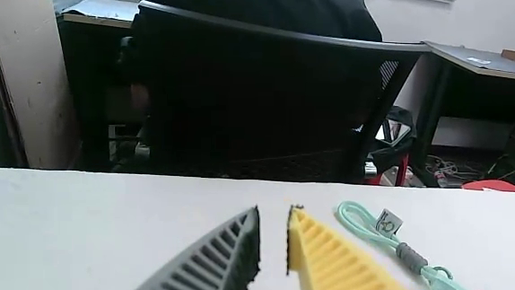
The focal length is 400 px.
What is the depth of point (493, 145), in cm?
273.9
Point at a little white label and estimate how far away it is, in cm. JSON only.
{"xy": [388, 224], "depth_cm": 46.0}
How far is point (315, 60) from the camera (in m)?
0.711
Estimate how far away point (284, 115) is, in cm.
78.3
